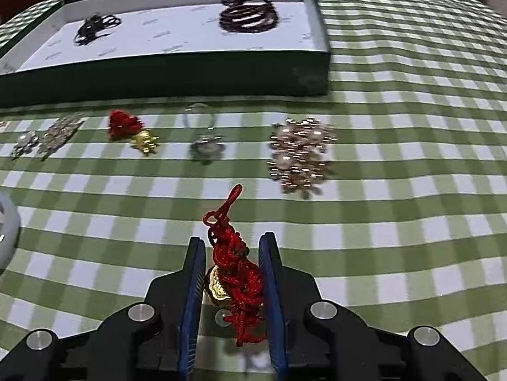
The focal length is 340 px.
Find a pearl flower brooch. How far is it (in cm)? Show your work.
Location: (300, 147)
Edges: (271, 151), (329, 161)
Span in pixels = sqrt((329 - 271)**2 + (161 - 151)**2) = 59 px
Physical span ~ 3.4 cm
Depth = focal length * physical span / span in pixels = 340 * 3.4 / 59 = 19.6 cm
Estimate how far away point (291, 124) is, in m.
0.197
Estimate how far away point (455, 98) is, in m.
0.222
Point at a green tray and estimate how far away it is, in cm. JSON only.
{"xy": [151, 78], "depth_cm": 23.4}
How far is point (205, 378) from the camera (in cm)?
11.2
